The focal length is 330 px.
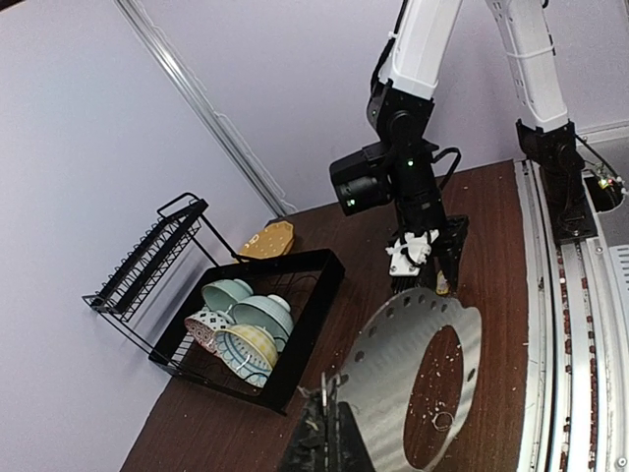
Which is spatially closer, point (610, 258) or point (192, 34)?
point (610, 258)

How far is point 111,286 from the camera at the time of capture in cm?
59.0

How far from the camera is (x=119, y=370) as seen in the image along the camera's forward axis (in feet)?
1.894

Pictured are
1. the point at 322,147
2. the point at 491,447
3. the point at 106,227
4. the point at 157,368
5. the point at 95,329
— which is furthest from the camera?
the point at 322,147

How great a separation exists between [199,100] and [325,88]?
0.375 m

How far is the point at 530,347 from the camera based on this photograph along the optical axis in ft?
1.065

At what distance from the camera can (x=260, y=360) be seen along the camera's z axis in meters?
0.504

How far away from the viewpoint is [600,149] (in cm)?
45.2

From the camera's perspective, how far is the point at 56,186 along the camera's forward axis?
52.2 centimetres

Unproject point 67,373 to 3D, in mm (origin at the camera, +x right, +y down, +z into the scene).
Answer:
(-511, 254, 486)

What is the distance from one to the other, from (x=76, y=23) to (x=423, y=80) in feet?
2.799

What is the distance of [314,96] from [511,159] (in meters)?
0.461

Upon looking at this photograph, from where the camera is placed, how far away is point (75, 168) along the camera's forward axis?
55.9 cm

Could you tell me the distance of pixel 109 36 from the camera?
0.618 meters

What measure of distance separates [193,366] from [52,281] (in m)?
0.347

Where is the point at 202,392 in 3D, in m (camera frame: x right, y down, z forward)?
(-0.237, 0.288, 0.573)

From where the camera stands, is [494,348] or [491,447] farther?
[494,348]
